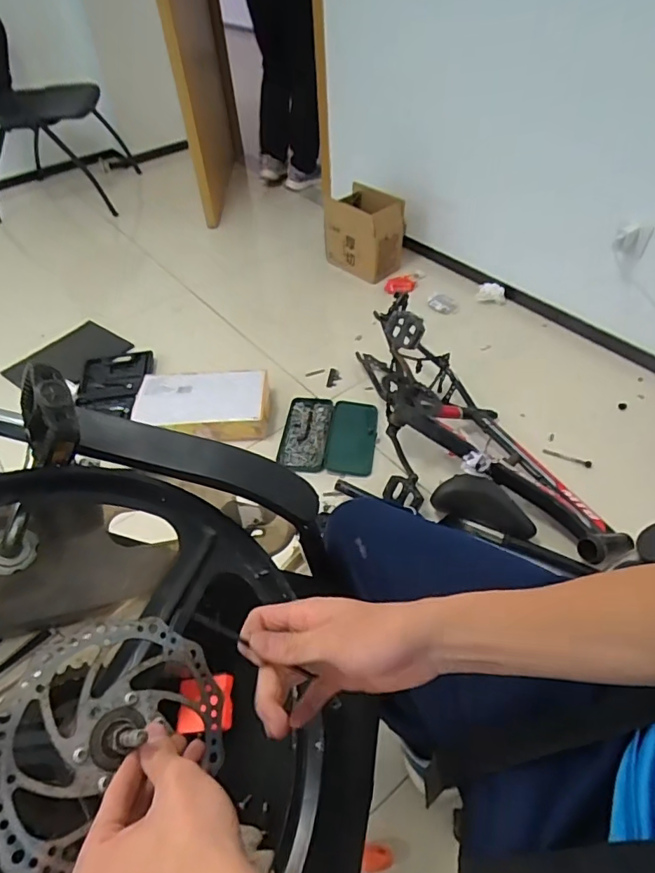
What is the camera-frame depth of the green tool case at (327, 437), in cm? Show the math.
Opposite edges: (281, 437), (377, 437)
True size parallel to the image plane ≈ 25.8 cm
Size in pixels = 377 - 281 = 96 px
Focal length ≈ 520 px
Distance from the camera = focal length · true size / size in pixels = 520 · 25.8 / 96 = 139.8 cm
